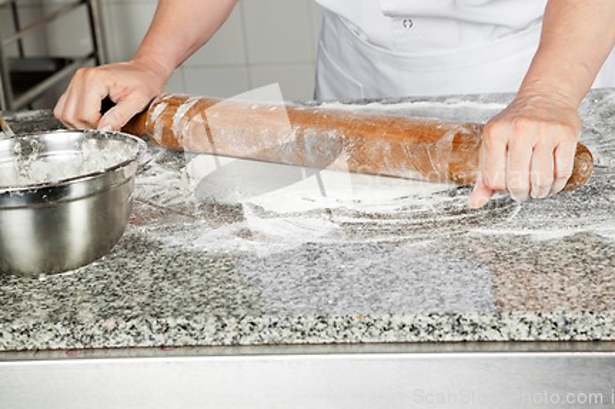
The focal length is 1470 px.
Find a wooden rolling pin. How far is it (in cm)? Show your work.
Position in the image: (324, 138)
Opposite edges: (131, 121), (590, 168)
Apparent size = √((590 − 131)² + (168 − 121)²) = 461 px
True size ≈ 46.0 cm
Distance = focal length × true size ÷ apparent size = 1470 × 46.0 ÷ 461 = 146.7 cm
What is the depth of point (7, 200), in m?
1.24
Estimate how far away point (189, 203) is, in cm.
142.9
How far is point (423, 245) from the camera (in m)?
1.29
